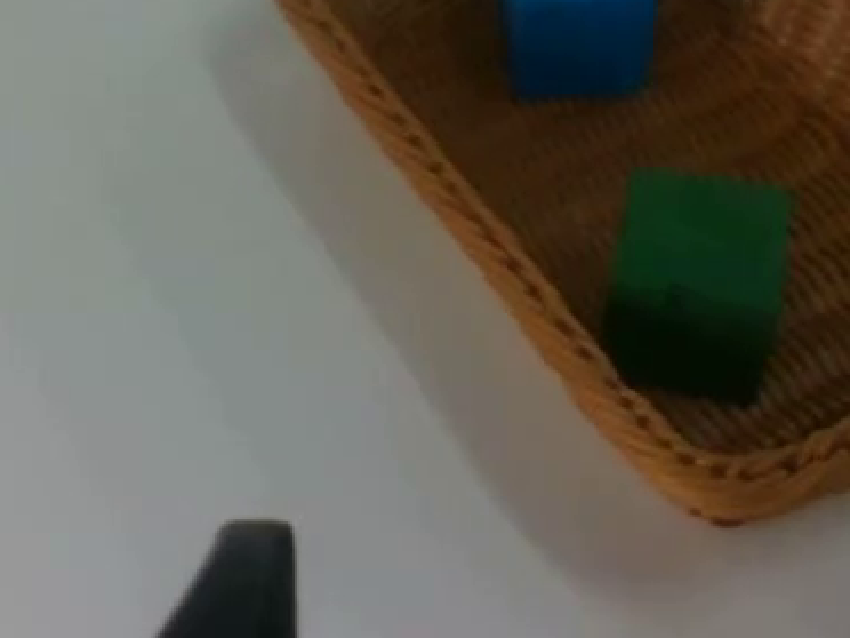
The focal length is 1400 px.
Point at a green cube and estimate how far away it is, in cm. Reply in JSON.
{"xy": [693, 312], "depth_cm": 41.2}
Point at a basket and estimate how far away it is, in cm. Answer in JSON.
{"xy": [819, 72], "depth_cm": 52.2}
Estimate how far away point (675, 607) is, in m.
0.41
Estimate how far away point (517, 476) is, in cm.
44.2
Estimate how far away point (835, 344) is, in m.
0.46
